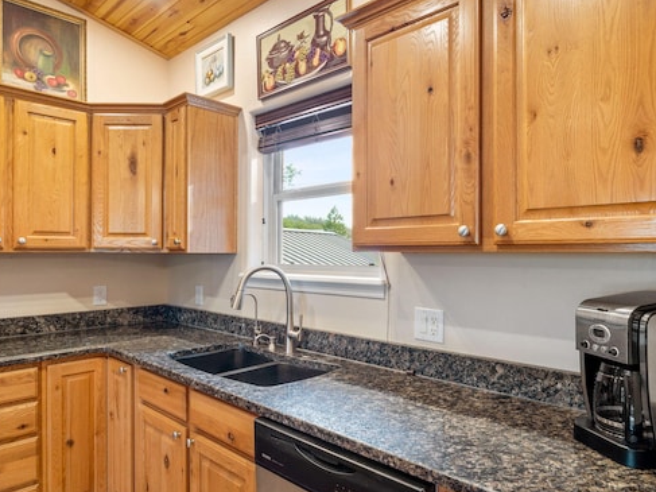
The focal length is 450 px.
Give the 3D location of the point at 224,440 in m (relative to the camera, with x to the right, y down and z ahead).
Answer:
(-0.35, 0.66, 1.53)

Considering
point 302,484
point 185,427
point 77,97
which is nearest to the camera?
point 302,484

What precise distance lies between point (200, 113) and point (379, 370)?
63.4 inches

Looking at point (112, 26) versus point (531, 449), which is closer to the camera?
point (531, 449)

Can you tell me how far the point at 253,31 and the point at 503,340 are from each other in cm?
202

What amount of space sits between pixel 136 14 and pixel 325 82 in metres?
1.42

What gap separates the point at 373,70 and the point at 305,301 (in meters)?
1.10

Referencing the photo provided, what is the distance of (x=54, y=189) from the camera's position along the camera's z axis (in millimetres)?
2379

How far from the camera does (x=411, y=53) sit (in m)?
1.38

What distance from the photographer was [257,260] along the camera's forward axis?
96.3 inches

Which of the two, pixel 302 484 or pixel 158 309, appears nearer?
pixel 302 484

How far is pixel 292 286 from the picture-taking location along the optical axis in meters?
2.22

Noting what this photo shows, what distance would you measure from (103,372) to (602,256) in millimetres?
2204

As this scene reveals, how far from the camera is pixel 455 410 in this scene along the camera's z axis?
4.26 feet

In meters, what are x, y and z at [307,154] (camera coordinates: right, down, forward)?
(-0.10, -0.47, 2.32)

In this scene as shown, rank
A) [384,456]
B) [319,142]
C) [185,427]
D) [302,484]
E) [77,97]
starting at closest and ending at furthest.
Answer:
[384,456]
[302,484]
[185,427]
[319,142]
[77,97]

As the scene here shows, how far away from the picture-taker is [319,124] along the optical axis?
2.15m

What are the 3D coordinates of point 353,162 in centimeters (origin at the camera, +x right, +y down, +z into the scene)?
(9, -28, 153)

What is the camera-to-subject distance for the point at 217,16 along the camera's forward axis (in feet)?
8.43

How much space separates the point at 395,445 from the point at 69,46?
2.86 m

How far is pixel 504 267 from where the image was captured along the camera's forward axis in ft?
4.85

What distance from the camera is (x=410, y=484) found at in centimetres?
99

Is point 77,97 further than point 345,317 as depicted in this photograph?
Yes
